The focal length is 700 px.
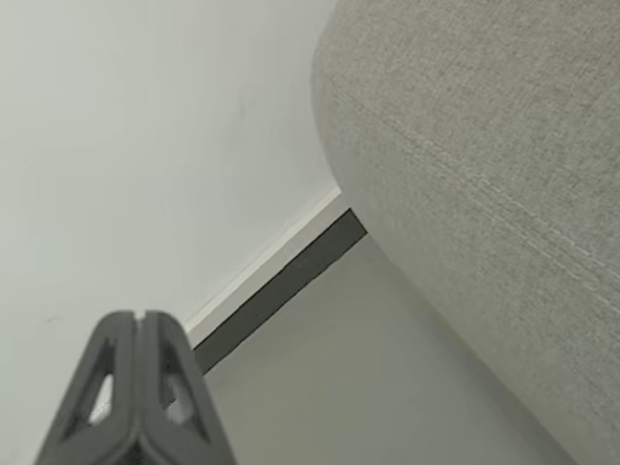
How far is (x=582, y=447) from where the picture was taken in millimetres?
272

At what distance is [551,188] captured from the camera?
0.254 metres

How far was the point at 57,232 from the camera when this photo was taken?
2.186ft

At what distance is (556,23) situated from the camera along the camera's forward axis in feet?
0.904

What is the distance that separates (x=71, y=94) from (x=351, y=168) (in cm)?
33.2

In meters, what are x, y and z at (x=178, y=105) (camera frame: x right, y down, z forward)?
(-0.125, -0.121, 0.656)

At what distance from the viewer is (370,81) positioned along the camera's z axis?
1.192 feet

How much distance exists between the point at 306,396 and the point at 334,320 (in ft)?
0.298

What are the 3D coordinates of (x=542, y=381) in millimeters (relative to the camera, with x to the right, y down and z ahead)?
(83, 55, 274)

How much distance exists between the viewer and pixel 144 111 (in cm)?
64.6

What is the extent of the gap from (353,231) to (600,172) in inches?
21.70

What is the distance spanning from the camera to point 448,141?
304 mm

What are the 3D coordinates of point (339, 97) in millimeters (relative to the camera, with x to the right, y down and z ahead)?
(14, -73, 395)

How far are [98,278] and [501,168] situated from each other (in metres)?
0.525

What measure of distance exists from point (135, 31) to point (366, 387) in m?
0.394

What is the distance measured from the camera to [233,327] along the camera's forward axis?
79.4 cm

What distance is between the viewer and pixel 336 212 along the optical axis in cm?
76.4
